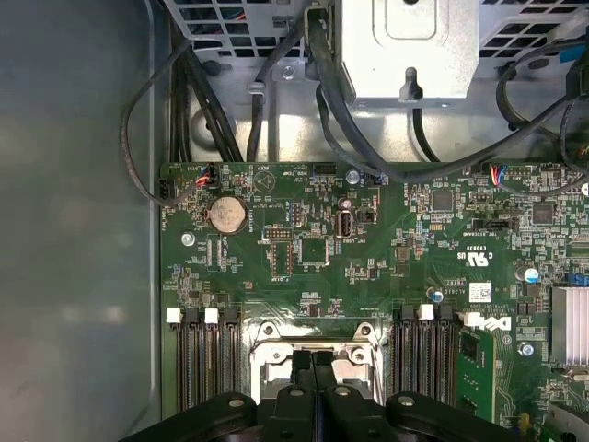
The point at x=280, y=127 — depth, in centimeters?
22.4
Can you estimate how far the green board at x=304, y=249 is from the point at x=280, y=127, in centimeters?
7.6
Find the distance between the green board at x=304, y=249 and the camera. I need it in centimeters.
21.0
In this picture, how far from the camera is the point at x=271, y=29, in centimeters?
18.3
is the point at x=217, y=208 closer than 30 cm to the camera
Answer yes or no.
yes
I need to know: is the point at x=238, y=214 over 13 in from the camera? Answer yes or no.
no
